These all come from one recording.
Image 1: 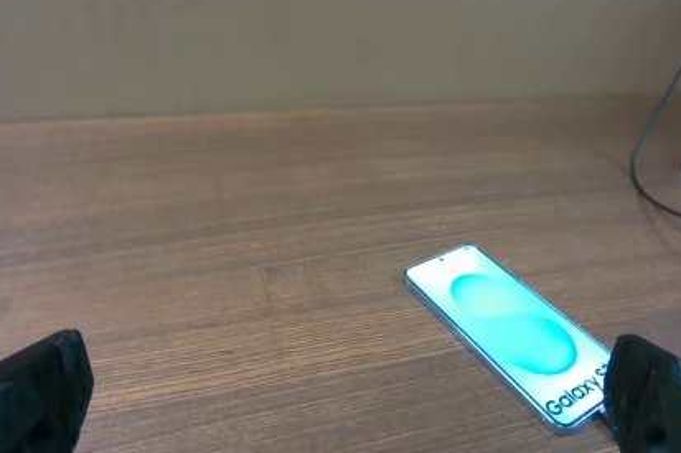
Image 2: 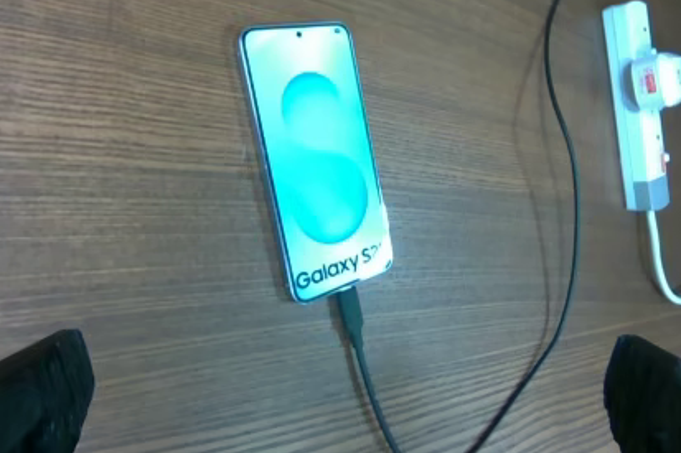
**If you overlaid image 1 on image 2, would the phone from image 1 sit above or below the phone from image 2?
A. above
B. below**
B

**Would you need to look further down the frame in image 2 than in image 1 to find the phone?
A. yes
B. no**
B

